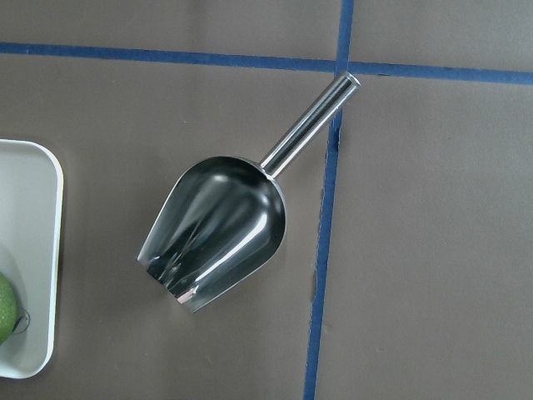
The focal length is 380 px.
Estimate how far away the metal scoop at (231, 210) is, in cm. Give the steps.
Actual size ~ 23.2 cm
Endpoints: (161, 281), (359, 83)
Size in pixels = sqrt((359 - 161)**2 + (281 - 83)**2) = 280 px
Depth = focal length * actual size / size in pixels = 380 * 23.2 / 280 = 31.5 cm
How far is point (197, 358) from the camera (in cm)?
35.9
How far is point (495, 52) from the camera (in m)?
0.318
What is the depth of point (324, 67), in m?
0.332
